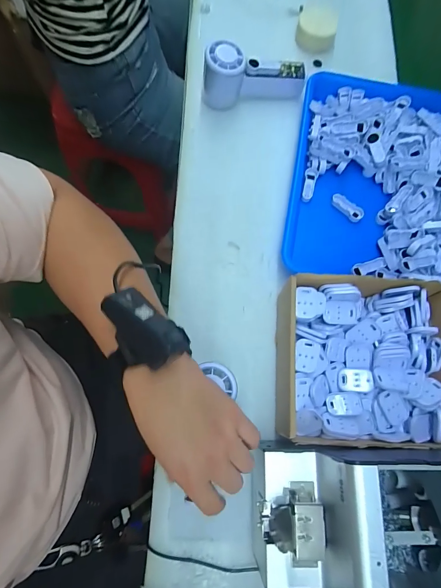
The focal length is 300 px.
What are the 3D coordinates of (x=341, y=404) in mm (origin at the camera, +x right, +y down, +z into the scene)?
(144, 135, 340)

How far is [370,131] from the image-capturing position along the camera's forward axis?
0.483m

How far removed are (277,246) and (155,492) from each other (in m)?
0.359

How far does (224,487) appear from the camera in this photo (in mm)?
260

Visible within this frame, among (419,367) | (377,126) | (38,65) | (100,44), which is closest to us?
(419,367)

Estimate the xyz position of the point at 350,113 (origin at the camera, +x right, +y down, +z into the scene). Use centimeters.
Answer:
(19.0, -25.4, 49.0)

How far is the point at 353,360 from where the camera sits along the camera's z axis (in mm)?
366

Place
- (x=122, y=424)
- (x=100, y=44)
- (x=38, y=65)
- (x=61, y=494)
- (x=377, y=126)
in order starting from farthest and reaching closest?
1. (x=38, y=65)
2. (x=100, y=44)
3. (x=377, y=126)
4. (x=122, y=424)
5. (x=61, y=494)

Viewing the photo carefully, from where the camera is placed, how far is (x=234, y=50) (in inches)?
18.72

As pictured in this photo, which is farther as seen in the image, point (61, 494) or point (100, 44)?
point (100, 44)

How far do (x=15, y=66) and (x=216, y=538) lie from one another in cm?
153.0

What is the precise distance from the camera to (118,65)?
684mm

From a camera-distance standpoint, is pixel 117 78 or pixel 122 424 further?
pixel 117 78

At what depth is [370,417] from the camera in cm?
32.9

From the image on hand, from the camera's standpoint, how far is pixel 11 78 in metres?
1.192

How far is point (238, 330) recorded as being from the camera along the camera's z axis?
398mm

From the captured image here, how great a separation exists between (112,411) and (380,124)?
22.25 inches

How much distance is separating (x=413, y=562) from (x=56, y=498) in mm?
363

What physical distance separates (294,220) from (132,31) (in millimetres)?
542

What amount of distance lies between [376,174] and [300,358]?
31.0cm

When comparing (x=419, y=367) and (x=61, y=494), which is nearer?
(x=61, y=494)

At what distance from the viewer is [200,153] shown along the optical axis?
493 mm

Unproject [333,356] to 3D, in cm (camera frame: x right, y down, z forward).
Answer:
(14.0, 8.2, 36.4)
